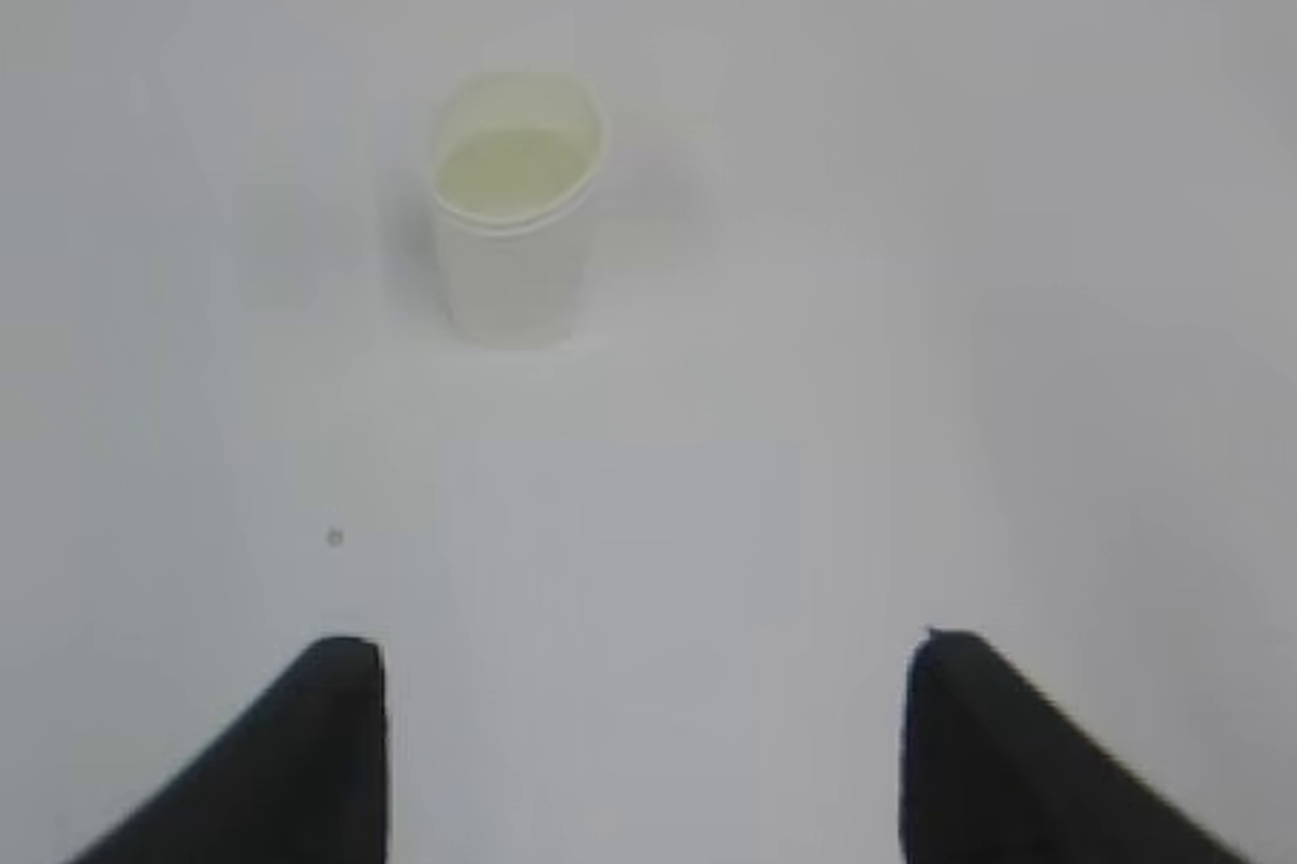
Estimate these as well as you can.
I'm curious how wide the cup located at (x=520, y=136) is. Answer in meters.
~0.054 m.

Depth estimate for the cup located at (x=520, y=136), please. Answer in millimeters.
~528 mm.

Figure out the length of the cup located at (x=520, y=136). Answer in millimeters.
~101 mm.

